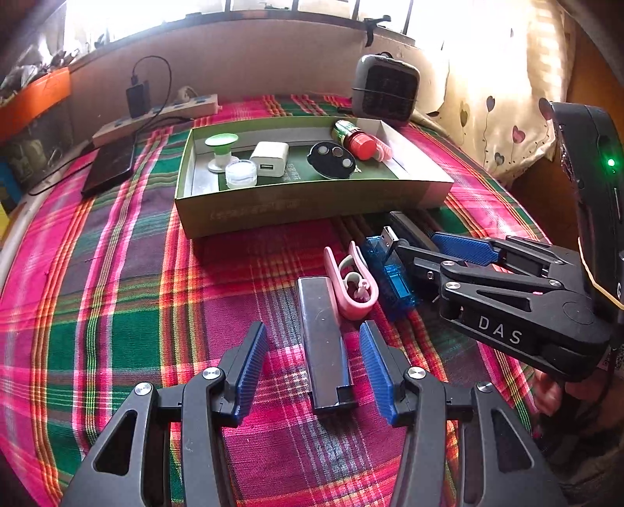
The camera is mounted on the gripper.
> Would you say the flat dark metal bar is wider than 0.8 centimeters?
Yes.
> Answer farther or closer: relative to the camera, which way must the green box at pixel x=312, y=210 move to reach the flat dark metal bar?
Closer.
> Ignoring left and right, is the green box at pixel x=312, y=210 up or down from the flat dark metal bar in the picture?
Up.
